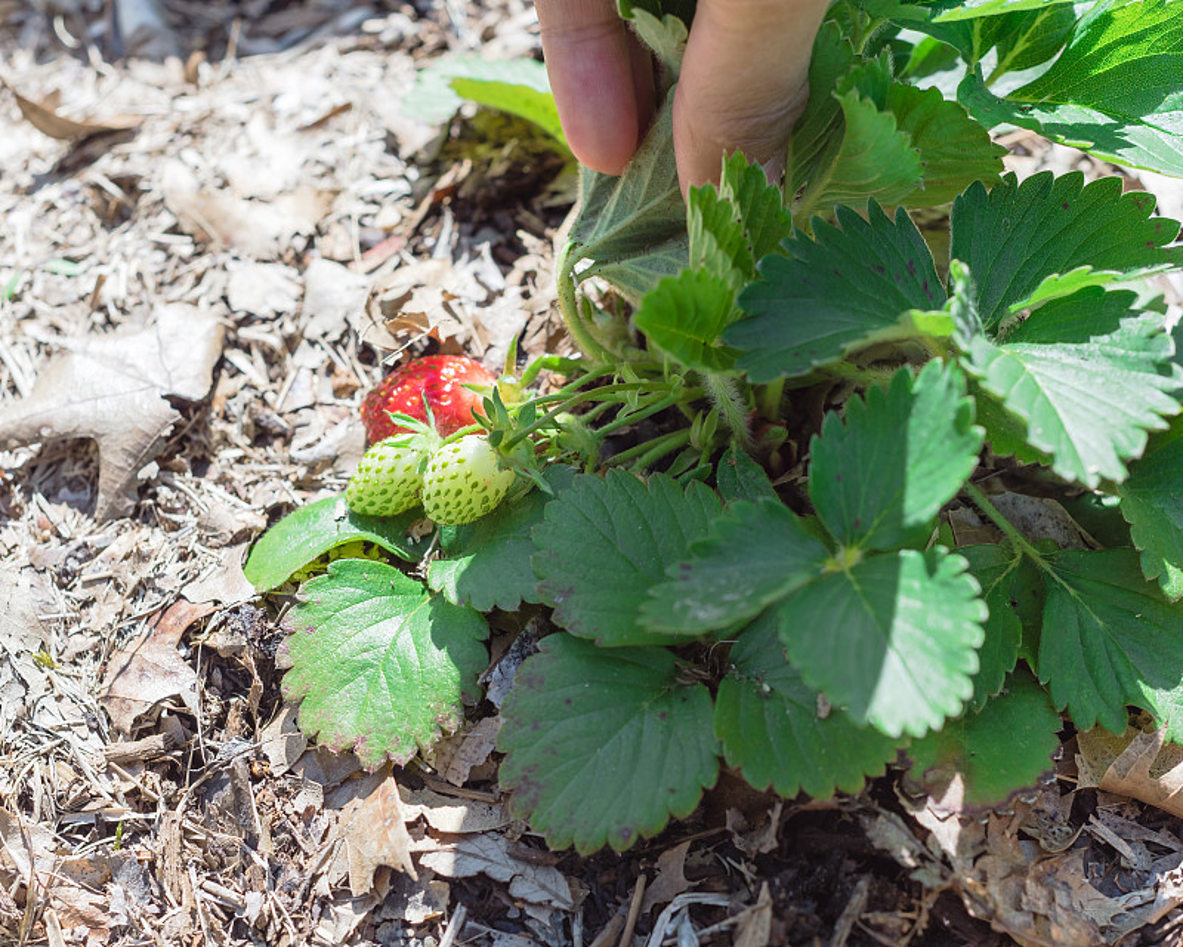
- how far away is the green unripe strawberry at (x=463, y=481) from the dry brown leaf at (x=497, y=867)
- From the dry brown leaf at (x=497, y=867) to the green unripe strawberry at (x=463, y=481) it is 6.6cm.
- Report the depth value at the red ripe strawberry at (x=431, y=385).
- Looking through the camera, the red ripe strawberry at (x=431, y=385) is about 25.7cm away.
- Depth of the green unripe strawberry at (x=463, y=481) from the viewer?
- The distance between the lens and the green unripe strawberry at (x=463, y=481) is 23.1cm.
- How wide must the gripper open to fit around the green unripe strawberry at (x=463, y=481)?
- The green unripe strawberry at (x=463, y=481) measures 1.6cm across.
